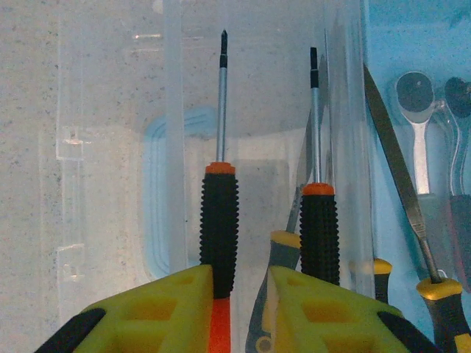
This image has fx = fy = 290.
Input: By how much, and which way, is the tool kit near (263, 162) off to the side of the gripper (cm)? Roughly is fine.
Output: 2 centimetres right
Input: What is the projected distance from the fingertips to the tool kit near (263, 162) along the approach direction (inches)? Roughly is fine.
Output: 5 inches
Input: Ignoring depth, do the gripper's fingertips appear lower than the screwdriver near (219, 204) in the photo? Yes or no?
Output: yes
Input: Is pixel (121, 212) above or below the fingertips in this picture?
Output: above
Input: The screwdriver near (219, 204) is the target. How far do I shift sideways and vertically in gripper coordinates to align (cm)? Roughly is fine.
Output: 1 centimetre left / 2 centimetres up
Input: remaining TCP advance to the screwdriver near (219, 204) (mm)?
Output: 13 millimetres
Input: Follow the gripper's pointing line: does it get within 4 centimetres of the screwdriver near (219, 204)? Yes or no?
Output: yes
